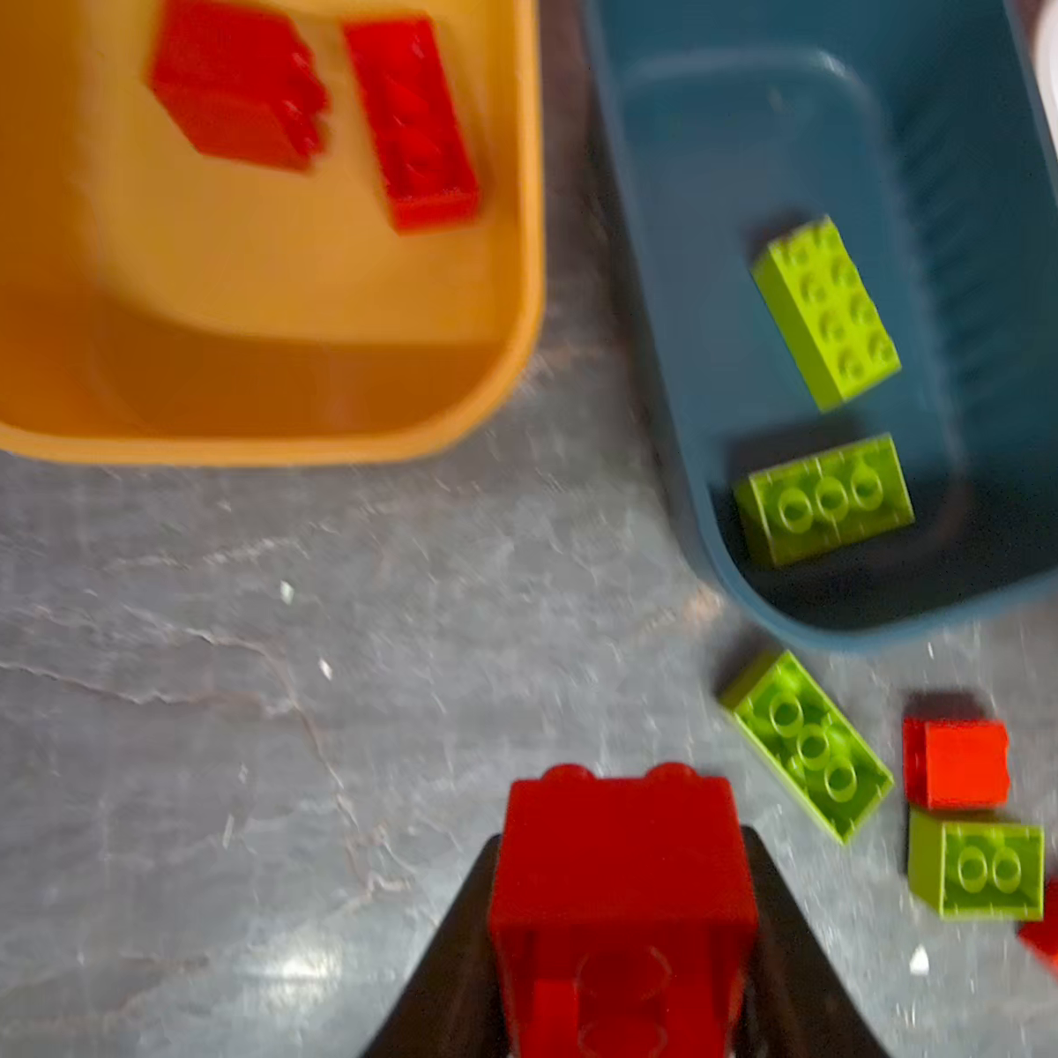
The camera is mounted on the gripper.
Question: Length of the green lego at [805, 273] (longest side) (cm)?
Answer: approximately 6.6 centimetres

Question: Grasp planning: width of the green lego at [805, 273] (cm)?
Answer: approximately 3.6 centimetres

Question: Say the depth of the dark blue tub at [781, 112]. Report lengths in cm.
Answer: approximately 26.6 centimetres

